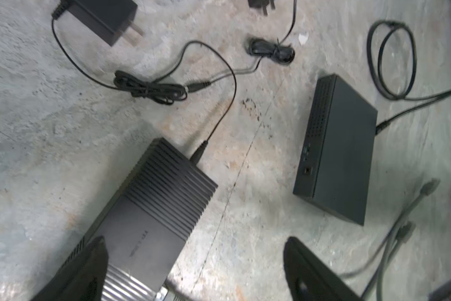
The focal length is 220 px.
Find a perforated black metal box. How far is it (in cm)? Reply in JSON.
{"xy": [333, 173], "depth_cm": 26.1}
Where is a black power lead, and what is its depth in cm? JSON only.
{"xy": [395, 25], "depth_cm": 41.7}
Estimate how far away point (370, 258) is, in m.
0.31
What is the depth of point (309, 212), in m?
0.27
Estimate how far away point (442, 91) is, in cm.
48.6
